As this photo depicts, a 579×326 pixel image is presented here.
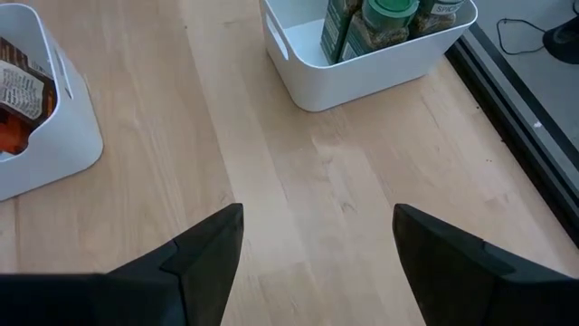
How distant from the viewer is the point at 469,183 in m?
0.30

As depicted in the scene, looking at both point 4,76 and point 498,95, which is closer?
point 4,76

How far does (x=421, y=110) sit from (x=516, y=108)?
0.10 metres

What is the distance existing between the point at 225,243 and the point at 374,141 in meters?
0.26

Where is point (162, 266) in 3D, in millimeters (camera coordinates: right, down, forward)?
(-27, 22, 61)

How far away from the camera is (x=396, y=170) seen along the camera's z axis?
303mm

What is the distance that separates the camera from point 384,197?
0.29 metres

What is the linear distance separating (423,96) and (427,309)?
308 millimetres

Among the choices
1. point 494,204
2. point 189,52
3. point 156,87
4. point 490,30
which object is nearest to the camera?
point 494,204

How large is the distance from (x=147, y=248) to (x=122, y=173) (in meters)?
0.08

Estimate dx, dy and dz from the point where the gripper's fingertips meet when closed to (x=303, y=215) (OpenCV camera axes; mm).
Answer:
(1, 30, 169)

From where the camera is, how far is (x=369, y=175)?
29.9 cm

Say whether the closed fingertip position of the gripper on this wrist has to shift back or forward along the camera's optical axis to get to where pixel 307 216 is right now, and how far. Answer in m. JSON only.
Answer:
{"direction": "forward", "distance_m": 0.168}

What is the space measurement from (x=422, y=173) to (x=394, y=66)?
0.11 metres

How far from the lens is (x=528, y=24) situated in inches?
65.00

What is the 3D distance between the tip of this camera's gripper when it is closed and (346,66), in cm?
18.2

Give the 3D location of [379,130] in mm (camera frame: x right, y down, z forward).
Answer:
(96, -36, 320)

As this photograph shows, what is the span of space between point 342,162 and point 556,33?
1977 millimetres

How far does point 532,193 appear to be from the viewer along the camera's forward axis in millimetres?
302

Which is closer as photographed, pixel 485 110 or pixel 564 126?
pixel 485 110

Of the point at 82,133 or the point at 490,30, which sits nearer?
the point at 82,133

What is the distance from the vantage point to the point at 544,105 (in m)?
1.43

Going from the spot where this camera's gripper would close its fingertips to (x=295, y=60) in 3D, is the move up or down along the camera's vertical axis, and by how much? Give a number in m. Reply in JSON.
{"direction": "up", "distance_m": 0.110}

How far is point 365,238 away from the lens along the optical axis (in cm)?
27.3

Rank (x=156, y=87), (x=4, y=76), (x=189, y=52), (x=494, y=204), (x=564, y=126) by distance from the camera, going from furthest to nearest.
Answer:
(x=564, y=126)
(x=189, y=52)
(x=156, y=87)
(x=494, y=204)
(x=4, y=76)

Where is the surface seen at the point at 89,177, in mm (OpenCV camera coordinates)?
(-195, 12, 279)

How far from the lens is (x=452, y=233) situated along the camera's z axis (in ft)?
0.26
